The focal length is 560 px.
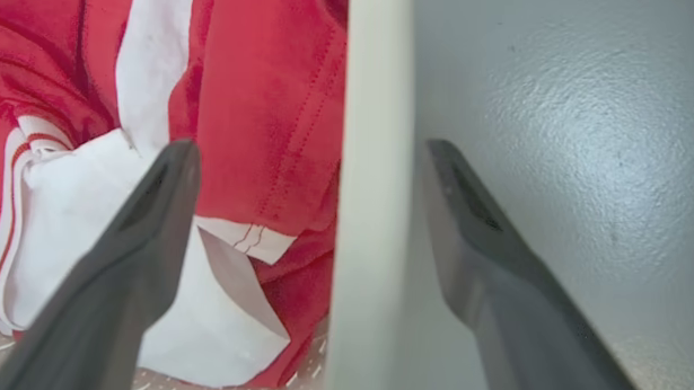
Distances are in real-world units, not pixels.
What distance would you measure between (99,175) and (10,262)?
0.06 m

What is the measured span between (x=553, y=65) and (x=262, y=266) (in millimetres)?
133

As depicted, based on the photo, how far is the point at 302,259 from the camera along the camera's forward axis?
21.2 cm

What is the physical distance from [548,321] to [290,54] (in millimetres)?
112

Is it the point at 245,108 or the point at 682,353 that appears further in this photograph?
the point at 682,353

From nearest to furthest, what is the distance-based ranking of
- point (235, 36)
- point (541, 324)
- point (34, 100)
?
point (541, 324) < point (235, 36) < point (34, 100)

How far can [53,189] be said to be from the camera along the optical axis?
0.19 meters

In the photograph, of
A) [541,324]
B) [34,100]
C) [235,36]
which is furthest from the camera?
[34,100]

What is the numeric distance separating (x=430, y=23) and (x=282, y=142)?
0.281ft

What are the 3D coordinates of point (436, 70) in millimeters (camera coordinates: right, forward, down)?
(36, 220, -50)

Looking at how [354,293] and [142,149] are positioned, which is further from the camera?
[142,149]

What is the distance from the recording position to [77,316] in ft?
0.23

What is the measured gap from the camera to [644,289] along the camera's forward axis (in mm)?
219

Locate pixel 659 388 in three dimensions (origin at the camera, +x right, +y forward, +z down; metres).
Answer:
(0.114, 0.225, 0.070)

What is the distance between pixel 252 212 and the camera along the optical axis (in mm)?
188

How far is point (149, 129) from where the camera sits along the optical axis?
193mm

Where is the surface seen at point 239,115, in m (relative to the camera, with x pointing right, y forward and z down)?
(-0.034, 0.171, -0.025)

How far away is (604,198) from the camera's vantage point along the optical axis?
21.7 cm

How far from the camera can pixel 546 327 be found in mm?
76

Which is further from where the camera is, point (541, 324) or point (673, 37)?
point (673, 37)

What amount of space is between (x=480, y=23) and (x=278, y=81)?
0.306ft

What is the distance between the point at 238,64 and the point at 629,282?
0.16 metres

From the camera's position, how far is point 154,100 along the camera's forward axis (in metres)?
0.20
